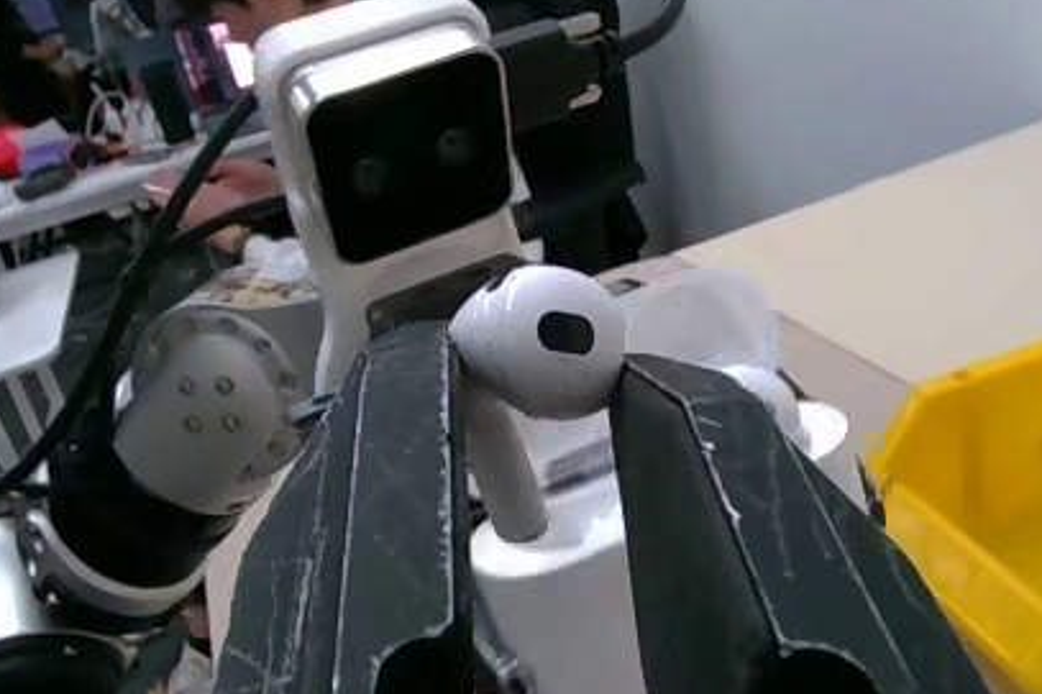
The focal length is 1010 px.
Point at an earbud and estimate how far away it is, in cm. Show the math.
Position in the image: (536, 334)
Opposite edges: (537, 267), (537, 416)
Apparent span = 416 − 267 = 149 px
Actual span ≈ 1.5 cm
Distance = focal length × actual span / apparent span = 1010 × 1.5 / 149 = 10.2 cm
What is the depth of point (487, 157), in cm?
20.1
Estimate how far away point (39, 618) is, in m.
0.32
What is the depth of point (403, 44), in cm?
19.0
